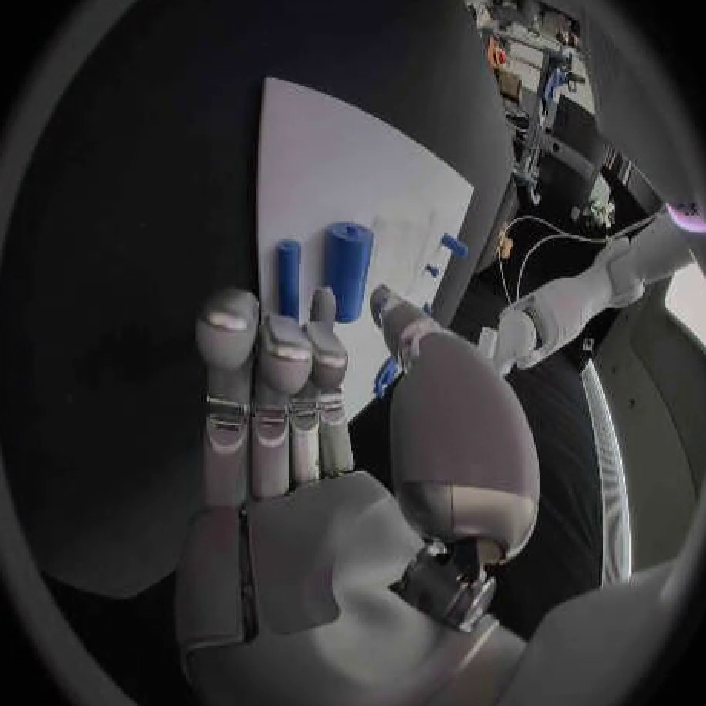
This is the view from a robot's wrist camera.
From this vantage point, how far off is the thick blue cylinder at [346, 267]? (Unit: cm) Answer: 14 cm
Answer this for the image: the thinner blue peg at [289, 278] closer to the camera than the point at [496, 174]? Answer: yes
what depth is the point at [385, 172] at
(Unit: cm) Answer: 15 cm
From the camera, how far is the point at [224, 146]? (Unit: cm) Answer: 7 cm
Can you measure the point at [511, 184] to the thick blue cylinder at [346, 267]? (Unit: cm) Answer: 153 cm
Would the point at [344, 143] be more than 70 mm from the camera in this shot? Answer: yes
